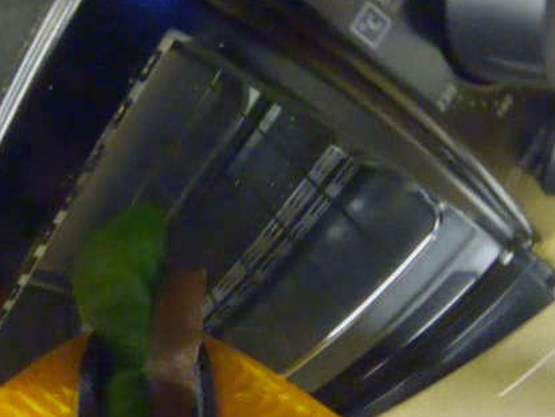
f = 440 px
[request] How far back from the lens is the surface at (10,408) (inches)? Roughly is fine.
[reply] 3 in
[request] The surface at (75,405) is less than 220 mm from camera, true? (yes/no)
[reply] yes
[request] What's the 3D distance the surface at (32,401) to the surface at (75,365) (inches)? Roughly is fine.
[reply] 1 in
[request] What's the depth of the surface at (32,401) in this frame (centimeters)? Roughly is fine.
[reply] 9 cm
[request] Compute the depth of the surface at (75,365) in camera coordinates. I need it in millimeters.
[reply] 110 mm
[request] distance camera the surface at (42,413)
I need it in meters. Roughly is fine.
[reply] 0.09 m
